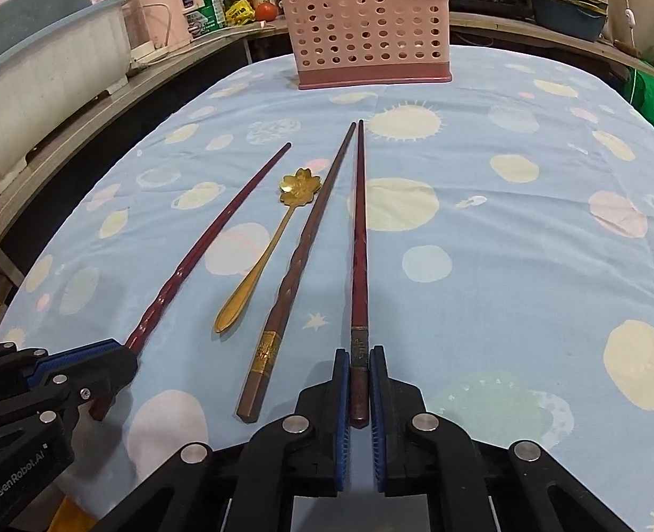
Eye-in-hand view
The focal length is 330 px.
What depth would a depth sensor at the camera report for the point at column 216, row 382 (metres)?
0.134 m
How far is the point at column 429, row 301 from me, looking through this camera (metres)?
0.140 m
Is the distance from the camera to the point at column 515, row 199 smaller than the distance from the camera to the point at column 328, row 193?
yep
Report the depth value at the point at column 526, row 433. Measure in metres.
0.093 m
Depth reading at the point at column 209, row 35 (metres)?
0.687 m
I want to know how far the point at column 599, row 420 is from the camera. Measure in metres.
0.085 m
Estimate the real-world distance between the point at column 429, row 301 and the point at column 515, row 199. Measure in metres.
0.092 m
